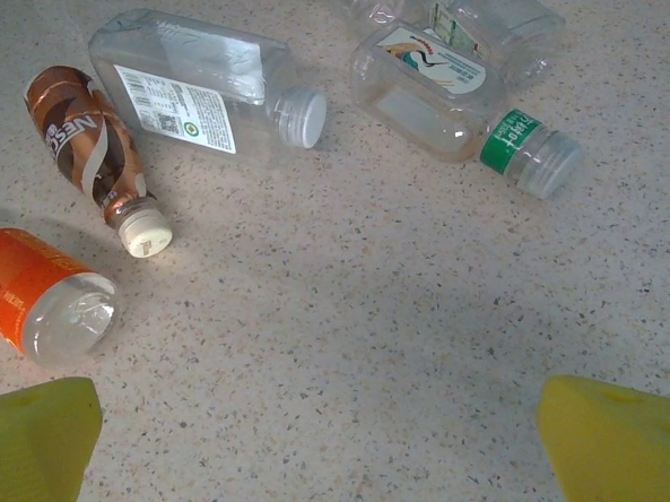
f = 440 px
### Suppose a robot must pull the orange-labelled bottle at (15,287), not push it, so it ends up further off-centre in the image. Which side of the orange-labelled bottle at (15,287) should the gripper hold, right or left?
Left.

### To spot the orange-labelled bottle at (15,287) near the end of an edge-to-edge sweep of the photo, should the sweep begin at the right or left edge?
Right.

